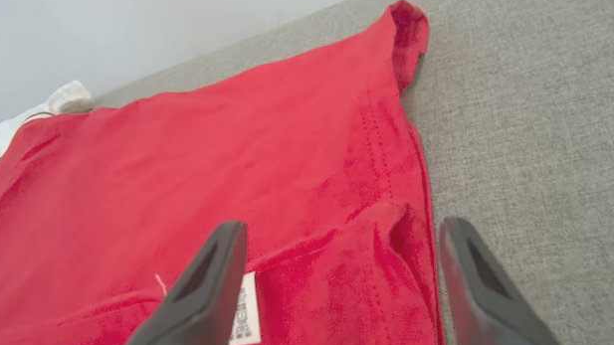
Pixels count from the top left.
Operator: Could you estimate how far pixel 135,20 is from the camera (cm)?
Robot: I'd say 56.1 centimeters.
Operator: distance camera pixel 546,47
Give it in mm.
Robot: It's about 206 millimeters away.
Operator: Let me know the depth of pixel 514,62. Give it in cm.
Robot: Close to 20.9 centimeters.
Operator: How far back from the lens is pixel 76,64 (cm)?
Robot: 60.7 centimeters, roughly.
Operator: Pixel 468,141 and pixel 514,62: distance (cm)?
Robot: I'd say 5.0 centimeters.
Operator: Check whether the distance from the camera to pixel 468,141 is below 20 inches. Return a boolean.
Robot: true
